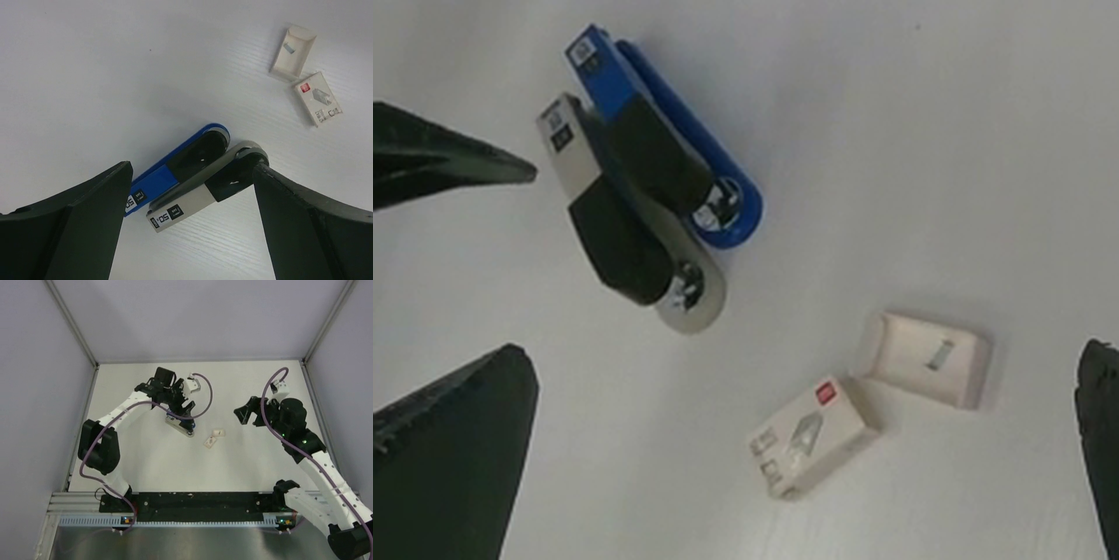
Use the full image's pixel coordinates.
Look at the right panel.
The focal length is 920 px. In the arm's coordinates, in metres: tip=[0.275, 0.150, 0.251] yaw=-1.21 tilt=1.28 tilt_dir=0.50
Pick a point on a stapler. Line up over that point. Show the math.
Stapler: at (641, 175)
Where the gripper would land: (1076, 502)
Offset right in the picture ≈ -0.170 m
Offset up in the picture ≈ 0.147 m
Picture right, in the arm's axes = (cos(yaw), sin(yaw)) = (cos(-1.21), sin(-1.21)) = (0.353, -0.936)
Picture up, in the arm's axes = (-sin(yaw), cos(yaw)) = (0.936, 0.353)
Move = offset right * picture right + offset up * picture up = -0.170 * (0.353, -0.936) + 0.147 * (0.936, 0.353) = (0.078, 0.211) m
New position = tip + move = (0.275, 0.150) + (0.078, 0.211) = (0.353, 0.361) m
Length of the move = sqrt(0.078^2 + 0.211^2) = 0.225 m
Lined up to begin with (within 0.02 m)? 0.225 >= 0.02, so no
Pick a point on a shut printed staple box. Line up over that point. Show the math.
Shut printed staple box: at (816, 437)
Where the gripper would land: (1076, 502)
Offset right in the picture ≈ -0.101 m
Offset up in the picture ≈ 0.030 m
Picture right, in the arm's axes = (cos(yaw), sin(yaw)) = (cos(-1.21), sin(-1.21)) = (0.353, -0.936)
Picture up, in the arm's axes = (-sin(yaw), cos(yaw)) = (0.936, 0.353)
Move = offset right * picture right + offset up * picture up = -0.101 * (0.353, -0.936) + 0.030 * (0.936, 0.353) = (-0.008, 0.105) m
New position = tip + move = (0.275, 0.150) + (-0.008, 0.105) = (0.267, 0.255) m
Length of the move = sqrt((-0.008)^2 + 0.105^2) = 0.105 m
Lined up to begin with (within 0.02 m)? 0.105 >= 0.02, so no
